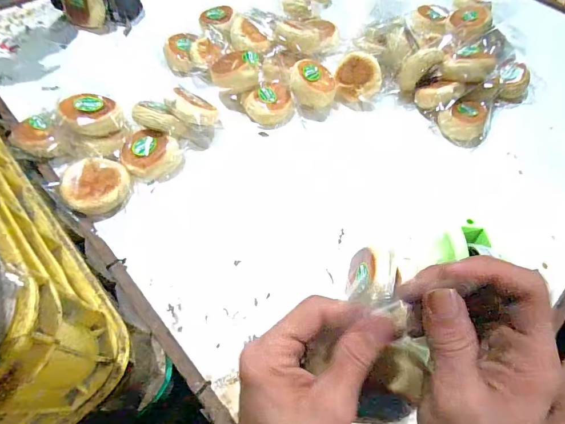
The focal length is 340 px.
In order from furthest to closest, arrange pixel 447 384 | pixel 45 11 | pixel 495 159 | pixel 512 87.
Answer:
pixel 45 11
pixel 512 87
pixel 495 159
pixel 447 384

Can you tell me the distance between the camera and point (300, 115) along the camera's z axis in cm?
63.6

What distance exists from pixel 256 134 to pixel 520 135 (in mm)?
508

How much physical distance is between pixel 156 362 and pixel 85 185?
10.92 inches

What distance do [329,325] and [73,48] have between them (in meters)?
0.825

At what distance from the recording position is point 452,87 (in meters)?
0.617

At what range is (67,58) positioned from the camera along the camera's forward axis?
2.359ft

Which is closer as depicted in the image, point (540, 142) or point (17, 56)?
point (540, 142)

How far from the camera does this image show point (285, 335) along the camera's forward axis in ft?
0.588

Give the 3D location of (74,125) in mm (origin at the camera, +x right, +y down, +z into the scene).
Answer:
(-316, -132, 544)

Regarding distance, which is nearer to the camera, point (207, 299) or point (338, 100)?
point (207, 299)

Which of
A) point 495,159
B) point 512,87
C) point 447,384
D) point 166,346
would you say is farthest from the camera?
point 512,87

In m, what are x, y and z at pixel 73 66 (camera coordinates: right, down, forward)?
(-0.412, -0.290, 0.706)

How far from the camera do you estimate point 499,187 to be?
1.884ft

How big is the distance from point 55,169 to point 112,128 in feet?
0.387

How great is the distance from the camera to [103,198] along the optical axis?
528 millimetres

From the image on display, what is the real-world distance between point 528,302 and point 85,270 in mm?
383

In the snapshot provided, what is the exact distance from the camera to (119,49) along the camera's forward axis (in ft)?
2.393

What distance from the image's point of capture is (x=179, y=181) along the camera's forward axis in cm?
57.2

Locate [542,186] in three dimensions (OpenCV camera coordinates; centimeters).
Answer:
(46.6, -4.6, 57.2)

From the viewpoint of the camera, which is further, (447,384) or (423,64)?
(423,64)

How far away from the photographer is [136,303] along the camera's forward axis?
473mm

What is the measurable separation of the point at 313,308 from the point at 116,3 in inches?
33.15
